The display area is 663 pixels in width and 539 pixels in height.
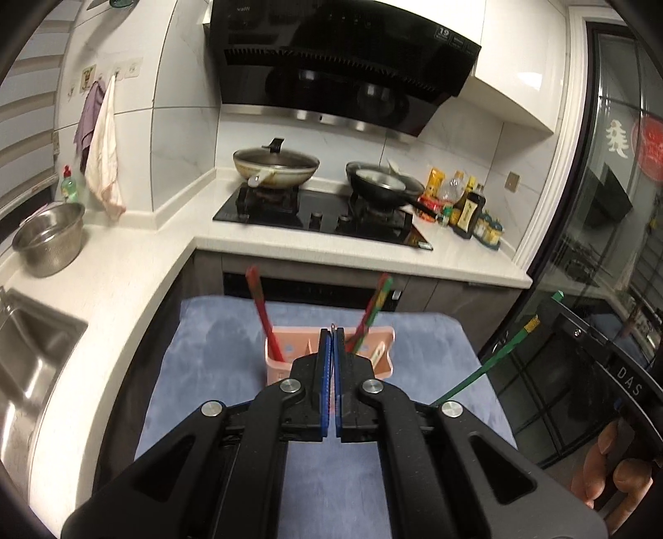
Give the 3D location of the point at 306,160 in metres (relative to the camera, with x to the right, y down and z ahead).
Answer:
(-0.096, -0.394, 0.866)

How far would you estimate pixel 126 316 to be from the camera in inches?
14.06

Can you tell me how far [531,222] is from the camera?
0.882 metres

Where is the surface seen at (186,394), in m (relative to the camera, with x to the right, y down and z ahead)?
(-0.244, 0.210, 0.337)

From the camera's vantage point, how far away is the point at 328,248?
717mm

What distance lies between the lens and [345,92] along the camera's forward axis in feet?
2.711

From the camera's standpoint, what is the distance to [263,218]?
2.583 feet

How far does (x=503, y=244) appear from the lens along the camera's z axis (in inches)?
42.21

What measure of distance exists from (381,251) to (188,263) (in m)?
0.573

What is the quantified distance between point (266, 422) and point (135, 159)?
753mm

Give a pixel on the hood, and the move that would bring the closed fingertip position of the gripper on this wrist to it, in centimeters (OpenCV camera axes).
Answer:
[331,70], offset (-0.2, -77.0, 60.2)

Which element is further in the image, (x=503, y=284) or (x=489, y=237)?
(x=489, y=237)

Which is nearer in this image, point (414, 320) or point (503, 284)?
point (414, 320)

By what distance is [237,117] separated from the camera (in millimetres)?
947

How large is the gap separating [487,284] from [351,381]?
0.977 metres

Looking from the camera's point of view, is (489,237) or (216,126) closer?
(216,126)

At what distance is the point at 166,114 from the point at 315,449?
0.857 meters

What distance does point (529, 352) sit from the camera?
89.1cm
